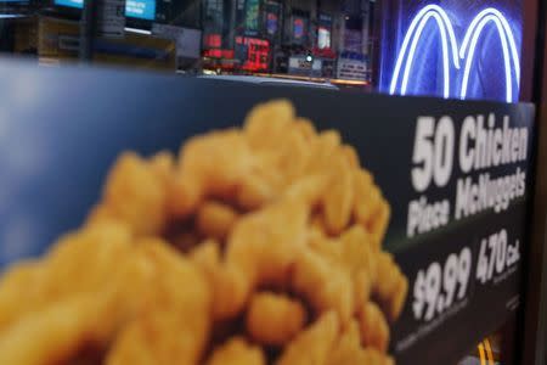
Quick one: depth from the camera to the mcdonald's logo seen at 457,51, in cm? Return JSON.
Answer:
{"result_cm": 440.0}
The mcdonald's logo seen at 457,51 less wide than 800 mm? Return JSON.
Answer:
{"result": true}
